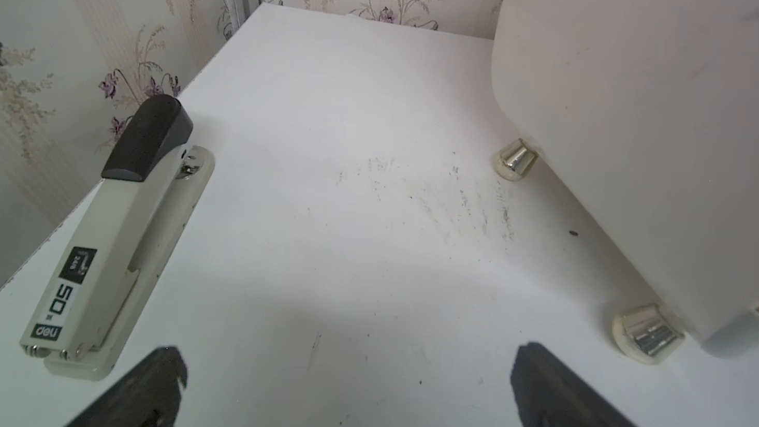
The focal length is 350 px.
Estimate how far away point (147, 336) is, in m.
0.190
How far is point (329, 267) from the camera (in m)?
0.220
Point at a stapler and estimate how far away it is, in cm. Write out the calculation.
Location: (157, 173)
Edges: (82, 219), (166, 261)
Apparent size = sqrt((166 - 82)**2 + (261 - 219)**2) = 94 px
True size ~ 5.1 cm
Depth = focal length * true size / apparent size = 350 * 5.1 / 94 = 19.0 cm
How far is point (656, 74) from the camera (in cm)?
13.8
